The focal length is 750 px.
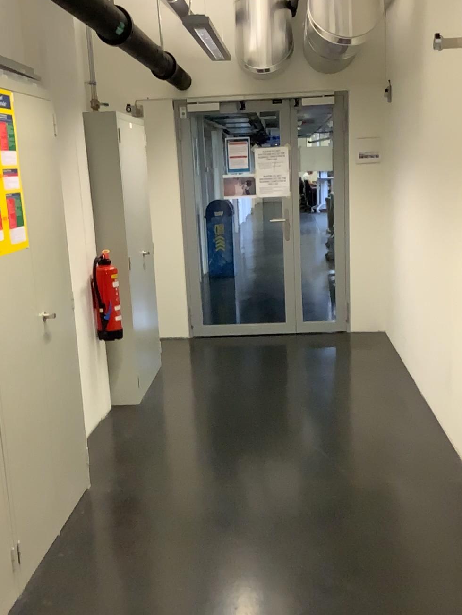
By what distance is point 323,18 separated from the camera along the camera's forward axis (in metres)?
4.78

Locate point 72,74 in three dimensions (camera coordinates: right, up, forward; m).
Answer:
(-0.86, 1.26, 4.15)

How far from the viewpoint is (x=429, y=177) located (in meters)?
4.48

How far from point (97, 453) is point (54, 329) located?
1.02m

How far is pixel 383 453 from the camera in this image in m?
4.00

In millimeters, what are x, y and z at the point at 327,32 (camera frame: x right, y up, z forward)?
(609, 1739, 4822)

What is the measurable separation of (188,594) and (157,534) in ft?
1.69

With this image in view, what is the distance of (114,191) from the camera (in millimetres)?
4914

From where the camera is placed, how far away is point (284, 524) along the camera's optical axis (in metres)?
3.27

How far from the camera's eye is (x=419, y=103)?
4.65 m

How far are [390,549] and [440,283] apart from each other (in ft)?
5.73

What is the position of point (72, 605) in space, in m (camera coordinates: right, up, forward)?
(-0.58, -1.08, 2.72)

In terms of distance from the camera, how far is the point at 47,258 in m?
3.35

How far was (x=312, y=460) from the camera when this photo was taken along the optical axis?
156 inches

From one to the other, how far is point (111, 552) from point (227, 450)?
1210mm

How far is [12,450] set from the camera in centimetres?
279
